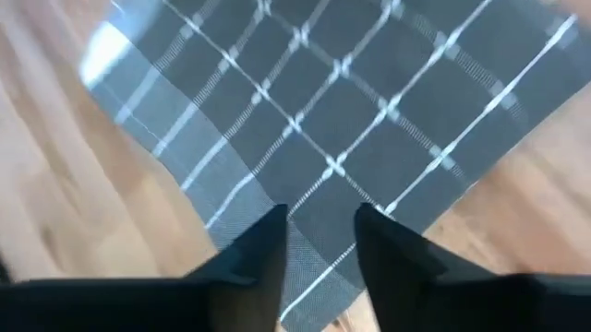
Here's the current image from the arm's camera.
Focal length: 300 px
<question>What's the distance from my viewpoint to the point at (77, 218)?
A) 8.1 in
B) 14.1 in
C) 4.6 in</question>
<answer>A</answer>
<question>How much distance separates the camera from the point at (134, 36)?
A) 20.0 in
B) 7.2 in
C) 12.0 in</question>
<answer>B</answer>
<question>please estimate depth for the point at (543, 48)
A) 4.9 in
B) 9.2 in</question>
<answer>A</answer>
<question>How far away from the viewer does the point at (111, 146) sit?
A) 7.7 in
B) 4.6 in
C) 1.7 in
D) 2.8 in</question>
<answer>A</answer>
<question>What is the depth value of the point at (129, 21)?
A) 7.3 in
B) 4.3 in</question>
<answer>A</answer>
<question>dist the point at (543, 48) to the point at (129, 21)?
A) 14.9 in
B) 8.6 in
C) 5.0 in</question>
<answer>B</answer>
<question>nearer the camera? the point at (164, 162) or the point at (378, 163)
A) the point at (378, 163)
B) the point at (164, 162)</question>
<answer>A</answer>
